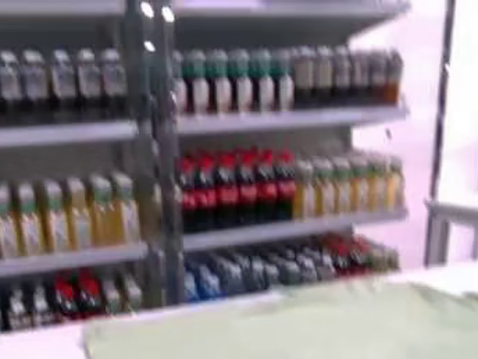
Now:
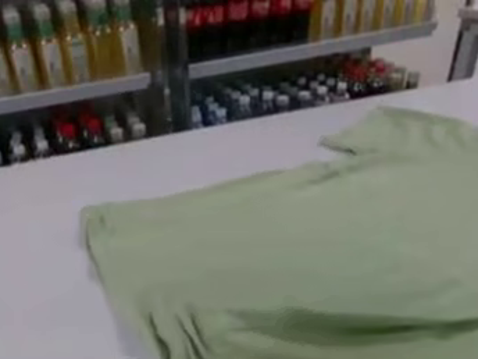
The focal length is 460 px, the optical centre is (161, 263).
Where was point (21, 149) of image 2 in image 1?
[20, 307]
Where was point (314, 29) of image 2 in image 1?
[298, 211]
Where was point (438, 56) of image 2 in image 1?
[415, 235]
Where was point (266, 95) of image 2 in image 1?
[256, 265]
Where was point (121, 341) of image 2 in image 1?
out of view
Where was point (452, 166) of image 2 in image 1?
[423, 351]
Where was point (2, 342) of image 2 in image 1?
out of view
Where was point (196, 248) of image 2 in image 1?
out of view
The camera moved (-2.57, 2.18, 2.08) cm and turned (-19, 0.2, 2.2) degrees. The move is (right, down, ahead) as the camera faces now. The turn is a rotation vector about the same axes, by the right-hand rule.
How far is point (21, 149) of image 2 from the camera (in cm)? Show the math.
In image 1: (20, 307)
Lens distortion: small
Without the rotation = (20, 307) rotated by (19, -0.2, -2.2) degrees = (14, 158)
Shift in y = 158 - 149 = 9 px, too small to triangulate
Depth by eye ≈ 131.1 cm
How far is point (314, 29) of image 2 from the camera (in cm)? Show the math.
In image 1: (298, 211)
Lens distortion: small
Without the rotation = (298, 211) rotated by (19, -0.2, -2.2) degrees = (305, 38)
Shift in x = 305 - 314 = -9 px, too small to triangulate
Depth by eye ≈ 141.3 cm
